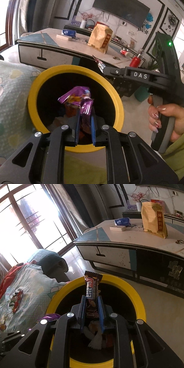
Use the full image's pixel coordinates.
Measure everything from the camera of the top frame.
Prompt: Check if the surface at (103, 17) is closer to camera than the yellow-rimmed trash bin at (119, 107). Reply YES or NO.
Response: NO

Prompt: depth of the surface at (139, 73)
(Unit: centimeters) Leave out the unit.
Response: 10.4

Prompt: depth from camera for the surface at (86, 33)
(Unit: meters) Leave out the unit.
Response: 1.515

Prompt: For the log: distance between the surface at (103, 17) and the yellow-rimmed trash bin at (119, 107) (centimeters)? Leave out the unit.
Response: 217.3

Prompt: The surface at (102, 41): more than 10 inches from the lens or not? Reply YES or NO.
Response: YES

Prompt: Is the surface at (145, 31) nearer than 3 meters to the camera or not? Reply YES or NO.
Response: YES

